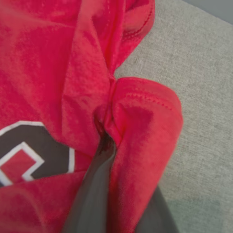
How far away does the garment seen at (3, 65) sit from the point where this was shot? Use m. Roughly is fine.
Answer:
0.10 meters
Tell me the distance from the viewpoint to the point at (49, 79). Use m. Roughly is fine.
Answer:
0.10 meters
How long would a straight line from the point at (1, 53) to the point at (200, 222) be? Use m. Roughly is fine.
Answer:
0.18 meters
